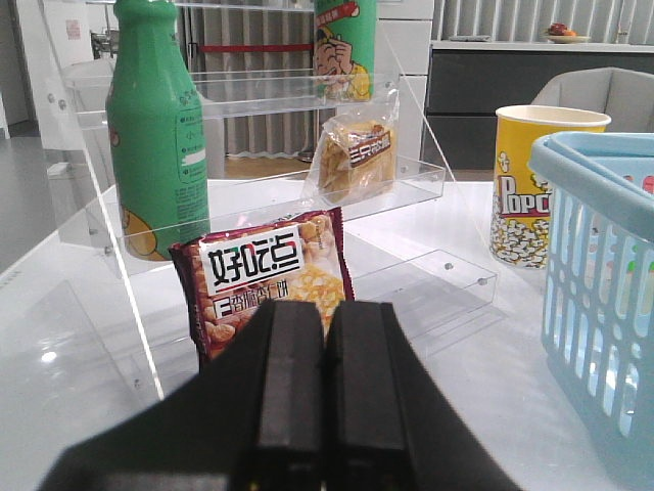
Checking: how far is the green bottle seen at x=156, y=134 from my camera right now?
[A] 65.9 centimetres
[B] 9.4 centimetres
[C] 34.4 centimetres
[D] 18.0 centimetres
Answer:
C
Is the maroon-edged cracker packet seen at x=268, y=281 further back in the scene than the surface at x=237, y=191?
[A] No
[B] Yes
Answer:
A
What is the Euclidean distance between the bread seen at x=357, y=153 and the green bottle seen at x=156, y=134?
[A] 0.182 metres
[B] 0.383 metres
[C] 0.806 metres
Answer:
A
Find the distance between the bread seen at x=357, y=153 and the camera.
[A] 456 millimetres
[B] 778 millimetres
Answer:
A
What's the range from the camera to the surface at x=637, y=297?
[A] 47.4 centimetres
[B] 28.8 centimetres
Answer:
B
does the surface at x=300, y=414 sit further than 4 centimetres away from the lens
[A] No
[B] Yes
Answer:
B
